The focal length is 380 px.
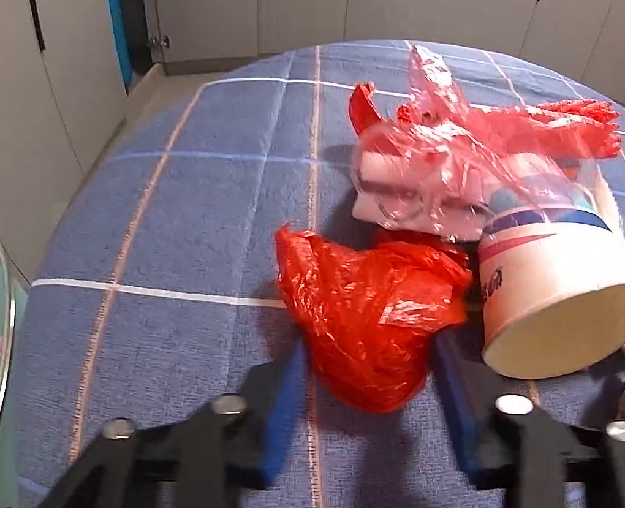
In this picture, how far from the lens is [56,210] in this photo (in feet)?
2.93

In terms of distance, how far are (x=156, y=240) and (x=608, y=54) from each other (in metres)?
2.23

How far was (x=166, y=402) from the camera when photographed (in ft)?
0.41

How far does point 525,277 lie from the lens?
0.11 m

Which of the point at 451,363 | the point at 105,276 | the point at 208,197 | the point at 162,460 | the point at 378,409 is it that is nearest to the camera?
the point at 162,460

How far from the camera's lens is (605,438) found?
55 millimetres

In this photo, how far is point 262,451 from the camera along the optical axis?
0.227 ft

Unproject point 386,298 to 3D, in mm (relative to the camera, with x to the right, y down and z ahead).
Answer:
(21, 13, 107)

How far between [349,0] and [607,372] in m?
1.64

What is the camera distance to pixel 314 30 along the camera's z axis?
144.7cm

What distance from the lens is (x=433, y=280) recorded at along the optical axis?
0.11 m

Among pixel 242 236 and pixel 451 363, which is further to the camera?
pixel 242 236

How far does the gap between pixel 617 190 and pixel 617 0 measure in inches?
75.57

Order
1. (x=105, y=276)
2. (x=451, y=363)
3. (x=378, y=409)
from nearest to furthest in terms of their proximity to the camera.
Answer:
(x=451, y=363) → (x=378, y=409) → (x=105, y=276)

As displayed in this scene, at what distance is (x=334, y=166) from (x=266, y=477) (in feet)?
0.58

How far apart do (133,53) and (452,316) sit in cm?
186.0

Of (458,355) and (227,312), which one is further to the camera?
(227,312)

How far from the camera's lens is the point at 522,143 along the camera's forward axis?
15.7cm

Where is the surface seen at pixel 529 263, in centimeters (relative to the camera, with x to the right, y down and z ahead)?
(7.3, 0.4, 11.3)

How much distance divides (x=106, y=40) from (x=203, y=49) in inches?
23.36

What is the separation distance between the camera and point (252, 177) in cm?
20.2

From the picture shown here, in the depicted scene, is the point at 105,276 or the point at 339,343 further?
the point at 105,276

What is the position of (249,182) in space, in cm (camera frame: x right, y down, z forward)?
(-3.5, -3.8, 20.0)
